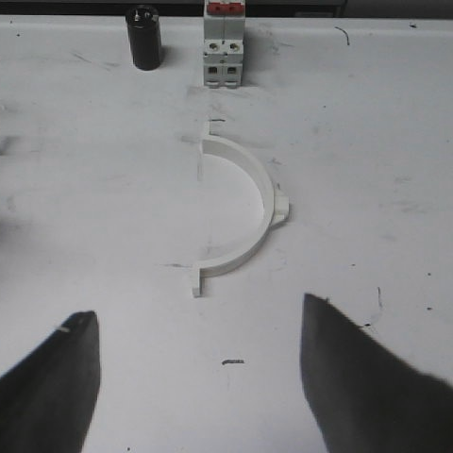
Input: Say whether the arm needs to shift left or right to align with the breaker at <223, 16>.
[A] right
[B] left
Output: [A]
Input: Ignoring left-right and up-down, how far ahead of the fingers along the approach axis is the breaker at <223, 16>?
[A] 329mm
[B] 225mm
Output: [A]
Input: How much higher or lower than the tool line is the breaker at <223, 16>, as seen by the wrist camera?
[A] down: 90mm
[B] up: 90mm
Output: [B]
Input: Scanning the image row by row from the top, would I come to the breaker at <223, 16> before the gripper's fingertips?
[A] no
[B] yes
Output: [B]
